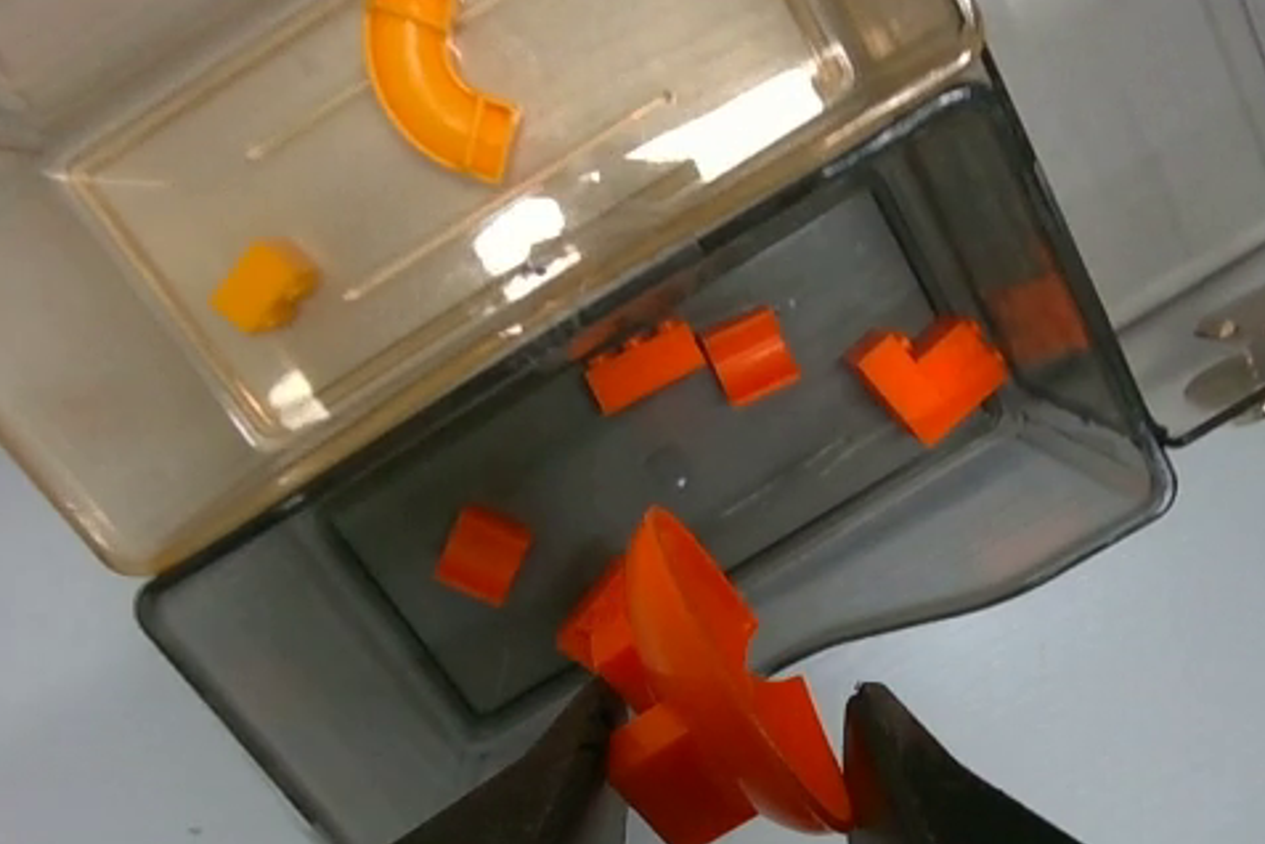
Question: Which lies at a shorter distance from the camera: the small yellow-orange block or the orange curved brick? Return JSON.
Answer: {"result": "orange curved brick"}

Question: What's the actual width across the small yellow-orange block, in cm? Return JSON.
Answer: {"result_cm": 1.4}

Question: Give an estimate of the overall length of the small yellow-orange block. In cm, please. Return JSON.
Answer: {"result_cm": 2.0}

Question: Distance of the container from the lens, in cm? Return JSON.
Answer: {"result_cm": 17.9}

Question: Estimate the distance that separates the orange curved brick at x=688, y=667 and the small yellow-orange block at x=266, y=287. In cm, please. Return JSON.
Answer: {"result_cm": 12.9}

